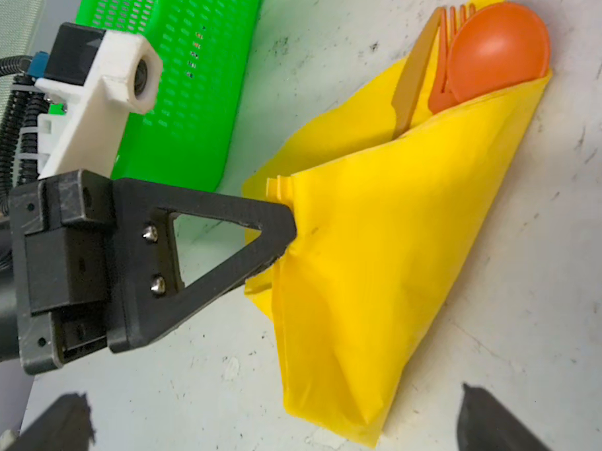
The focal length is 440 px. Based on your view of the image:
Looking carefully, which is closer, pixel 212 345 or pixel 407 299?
pixel 407 299

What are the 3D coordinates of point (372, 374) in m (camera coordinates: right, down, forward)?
(0.027, 0.054, 0.189)

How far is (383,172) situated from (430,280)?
4.3 cm

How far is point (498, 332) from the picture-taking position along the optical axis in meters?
0.182

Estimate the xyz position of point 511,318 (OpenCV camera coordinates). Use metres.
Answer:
(0.078, 0.031, 0.180)

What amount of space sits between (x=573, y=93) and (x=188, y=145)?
23.0 cm

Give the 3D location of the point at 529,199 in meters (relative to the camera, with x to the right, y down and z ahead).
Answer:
(0.089, -0.011, 0.182)

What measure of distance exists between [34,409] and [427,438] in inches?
20.28

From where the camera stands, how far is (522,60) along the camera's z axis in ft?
0.598

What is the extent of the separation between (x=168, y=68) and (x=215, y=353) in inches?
7.23

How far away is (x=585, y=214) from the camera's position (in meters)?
0.168

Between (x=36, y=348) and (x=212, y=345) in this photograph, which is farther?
(x=212, y=345)

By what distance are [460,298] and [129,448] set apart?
0.290m

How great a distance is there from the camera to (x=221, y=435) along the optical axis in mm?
285

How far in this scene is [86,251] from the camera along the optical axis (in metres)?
0.169

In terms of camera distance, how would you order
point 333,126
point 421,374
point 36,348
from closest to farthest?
point 36,348 < point 421,374 < point 333,126

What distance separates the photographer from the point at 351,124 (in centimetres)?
25.5

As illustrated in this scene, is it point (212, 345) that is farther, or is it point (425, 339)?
point (212, 345)

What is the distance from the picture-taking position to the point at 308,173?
191 mm

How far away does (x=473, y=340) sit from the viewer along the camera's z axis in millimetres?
189

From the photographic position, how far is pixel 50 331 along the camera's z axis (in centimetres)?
15.3

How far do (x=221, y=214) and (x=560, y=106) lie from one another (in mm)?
142

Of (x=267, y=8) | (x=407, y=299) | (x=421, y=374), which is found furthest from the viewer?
(x=267, y=8)
